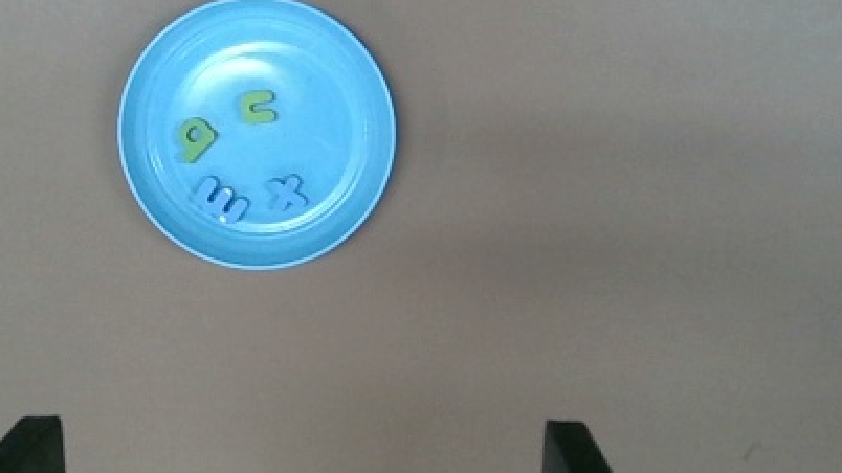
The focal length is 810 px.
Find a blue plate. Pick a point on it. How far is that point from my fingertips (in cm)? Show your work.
Where the fingertips would meet: at (303, 466), depth ≈ 16.4 cm
Blue plate: at (258, 137), depth ≈ 60.6 cm
Forward = object depth - fingertip depth = 60.6 - 16.4 = 44.2 cm
Right of the fingertips ≈ -6.1 cm
Down from the fingertips ≈ -7.9 cm
Straight-line distance = √(forward² + right² + down²) = √(44.2² + (-6.1)² + (-7.9)²) = 45.3 cm
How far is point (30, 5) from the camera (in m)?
0.591
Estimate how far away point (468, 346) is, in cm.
64.3
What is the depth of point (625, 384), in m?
0.653
